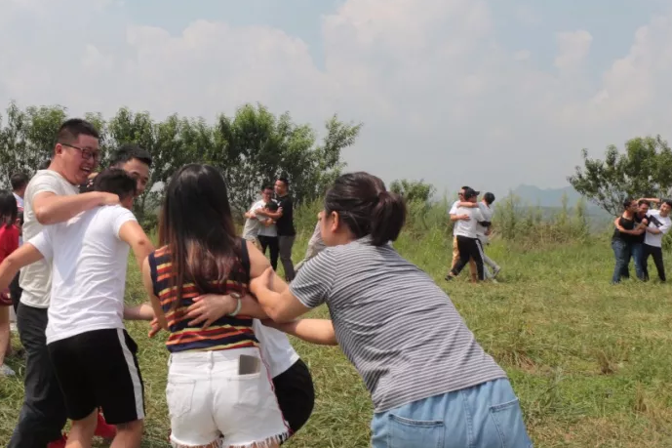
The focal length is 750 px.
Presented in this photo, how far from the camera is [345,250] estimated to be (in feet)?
7.60

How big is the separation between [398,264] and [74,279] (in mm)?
1368

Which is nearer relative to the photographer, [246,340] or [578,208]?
[246,340]

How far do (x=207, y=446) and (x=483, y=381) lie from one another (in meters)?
0.95

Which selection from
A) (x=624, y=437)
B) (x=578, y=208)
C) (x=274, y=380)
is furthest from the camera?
(x=578, y=208)

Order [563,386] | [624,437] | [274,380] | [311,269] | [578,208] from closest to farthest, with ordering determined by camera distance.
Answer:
[311,269] < [274,380] < [624,437] < [563,386] < [578,208]

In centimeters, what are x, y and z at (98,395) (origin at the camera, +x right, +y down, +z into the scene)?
(-94, 68, 293)

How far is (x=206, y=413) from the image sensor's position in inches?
93.9

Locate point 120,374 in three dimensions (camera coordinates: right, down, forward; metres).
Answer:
(-0.85, 0.59, 2.92)

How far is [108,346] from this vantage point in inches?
114

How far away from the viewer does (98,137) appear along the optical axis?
353cm

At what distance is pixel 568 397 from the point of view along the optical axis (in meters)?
5.18

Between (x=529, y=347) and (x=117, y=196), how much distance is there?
4561 millimetres

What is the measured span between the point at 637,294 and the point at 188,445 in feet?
31.7

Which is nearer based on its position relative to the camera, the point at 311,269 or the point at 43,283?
the point at 311,269

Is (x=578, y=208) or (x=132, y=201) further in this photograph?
(x=578, y=208)

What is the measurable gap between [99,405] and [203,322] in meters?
0.86

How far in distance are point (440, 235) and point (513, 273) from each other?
4819 millimetres

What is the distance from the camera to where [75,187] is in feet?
11.1

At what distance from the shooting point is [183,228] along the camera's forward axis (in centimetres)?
248

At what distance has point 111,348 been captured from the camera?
2897 mm

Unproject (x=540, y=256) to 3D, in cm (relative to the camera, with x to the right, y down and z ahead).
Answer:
(442, 69, 1663)

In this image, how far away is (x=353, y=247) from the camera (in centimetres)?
233
